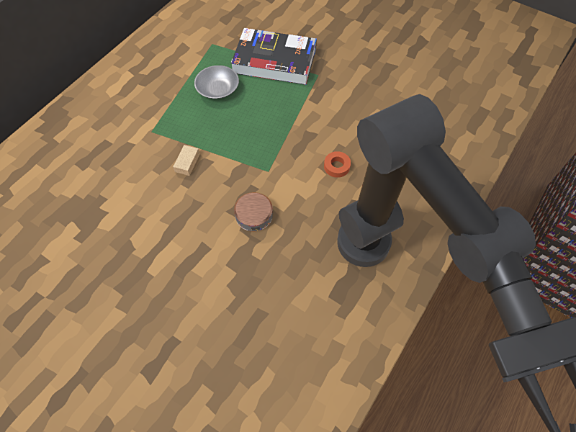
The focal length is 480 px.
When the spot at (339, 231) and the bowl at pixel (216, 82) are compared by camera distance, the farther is the bowl at pixel (216, 82).
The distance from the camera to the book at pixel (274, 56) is 1.28 m.
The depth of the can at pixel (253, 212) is 1.06 m.
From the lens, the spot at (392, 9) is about 1.43 m away.
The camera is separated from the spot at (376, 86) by 1.28 m.
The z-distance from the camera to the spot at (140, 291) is 1.01 m.
